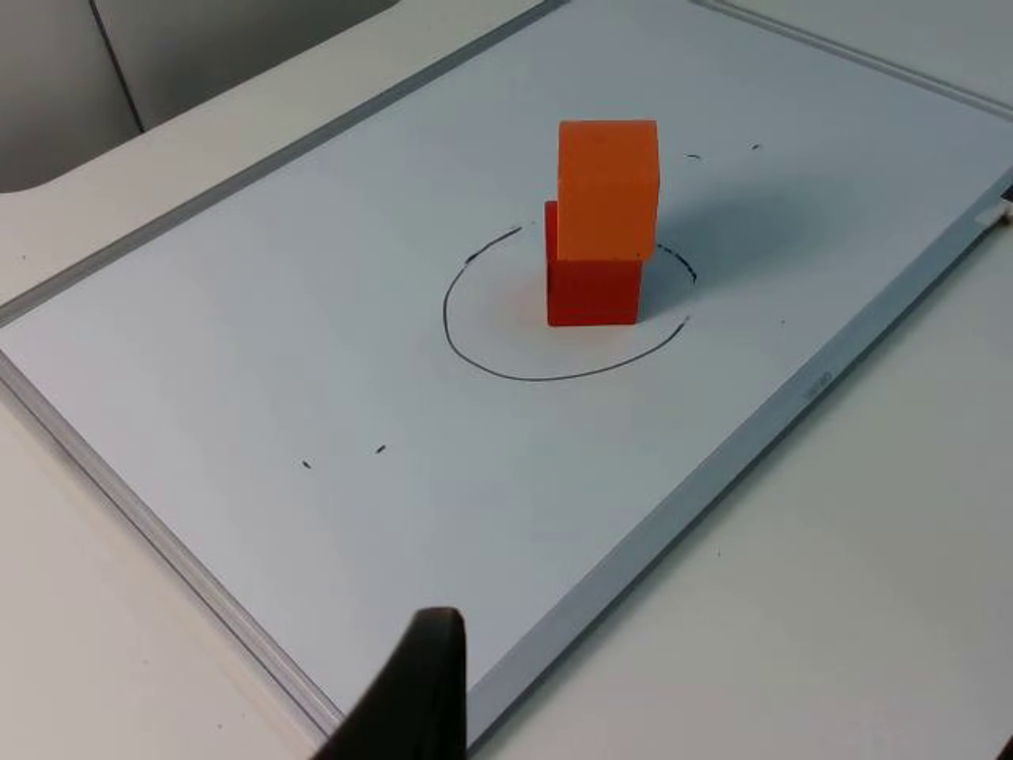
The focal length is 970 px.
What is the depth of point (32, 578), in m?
0.457
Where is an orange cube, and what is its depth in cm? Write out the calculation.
Position in the image: (610, 174)
Edges: (607, 259), (610, 122)
Span in pixels = √((610 − 607)² + (259 − 122)²) = 137 px
Real span ≈ 6.7 cm
Distance = focal length × real span ÷ span in pixels = 970 × 6.7 ÷ 137 = 47.4 cm
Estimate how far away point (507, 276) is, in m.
0.562
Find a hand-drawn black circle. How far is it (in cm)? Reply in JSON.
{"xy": [667, 249], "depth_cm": 57.3}
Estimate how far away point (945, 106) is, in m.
0.658
